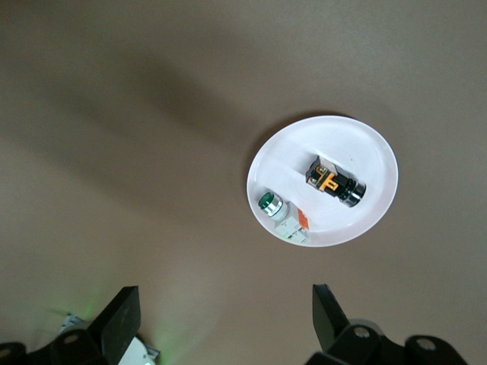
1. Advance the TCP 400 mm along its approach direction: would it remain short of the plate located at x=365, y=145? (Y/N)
N
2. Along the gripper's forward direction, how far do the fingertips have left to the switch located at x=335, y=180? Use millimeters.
about 183 mm
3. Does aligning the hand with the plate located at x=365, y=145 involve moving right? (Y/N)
Y
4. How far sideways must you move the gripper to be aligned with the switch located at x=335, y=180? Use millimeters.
117 mm right
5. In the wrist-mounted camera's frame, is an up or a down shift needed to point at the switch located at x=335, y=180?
up
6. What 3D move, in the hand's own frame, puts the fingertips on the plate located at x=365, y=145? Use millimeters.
157 mm right, 83 mm up, 198 mm forward
